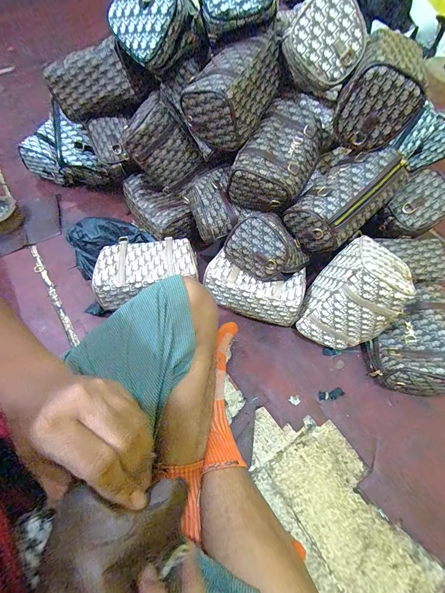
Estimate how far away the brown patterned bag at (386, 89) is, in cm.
52.0
